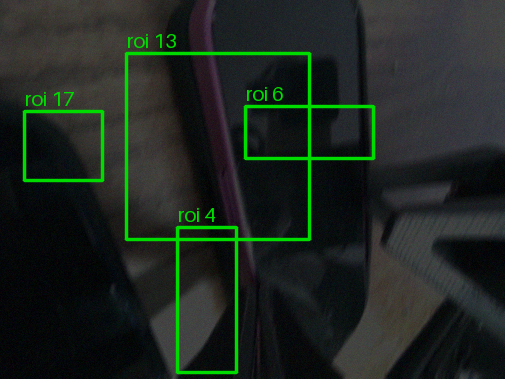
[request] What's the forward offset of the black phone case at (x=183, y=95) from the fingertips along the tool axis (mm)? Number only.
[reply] 14
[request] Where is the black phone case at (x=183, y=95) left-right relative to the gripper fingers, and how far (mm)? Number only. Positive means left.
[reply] +20
